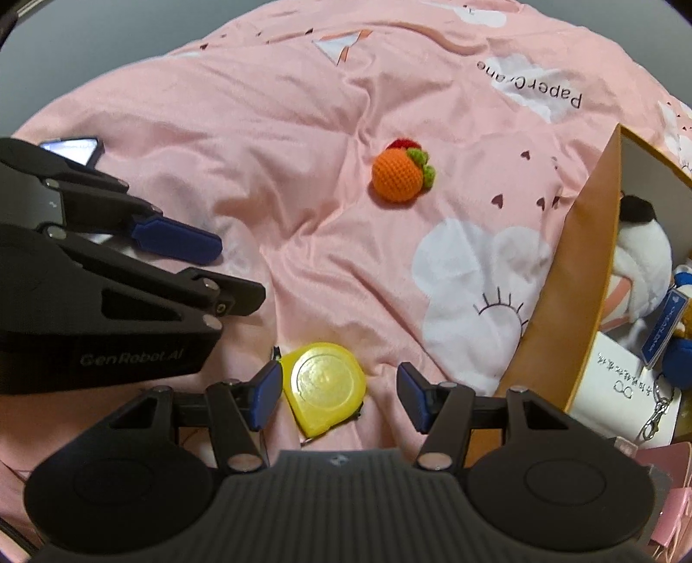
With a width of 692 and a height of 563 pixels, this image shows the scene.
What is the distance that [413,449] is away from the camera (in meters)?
0.17

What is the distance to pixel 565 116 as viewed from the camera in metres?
0.31

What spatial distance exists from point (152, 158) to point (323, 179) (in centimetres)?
12.6

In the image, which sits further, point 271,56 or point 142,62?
point 271,56

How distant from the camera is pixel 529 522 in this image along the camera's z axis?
0.114 feet

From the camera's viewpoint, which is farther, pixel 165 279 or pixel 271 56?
pixel 271 56

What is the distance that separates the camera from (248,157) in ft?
0.63

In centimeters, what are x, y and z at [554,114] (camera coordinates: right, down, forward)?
(29.3, -24.6, 32.2)

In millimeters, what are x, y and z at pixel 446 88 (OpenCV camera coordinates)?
(119, -232, 301)

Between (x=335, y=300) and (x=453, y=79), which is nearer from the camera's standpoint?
(x=335, y=300)

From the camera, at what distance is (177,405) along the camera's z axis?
8.2 cm

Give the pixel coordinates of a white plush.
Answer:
[645,260]

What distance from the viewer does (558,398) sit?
9.6 centimetres

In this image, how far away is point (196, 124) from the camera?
18.5cm

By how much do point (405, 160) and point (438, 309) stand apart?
0.362ft

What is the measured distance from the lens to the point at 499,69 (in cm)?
35.5

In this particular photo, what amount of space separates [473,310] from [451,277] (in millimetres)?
28

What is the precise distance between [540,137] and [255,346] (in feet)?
1.29
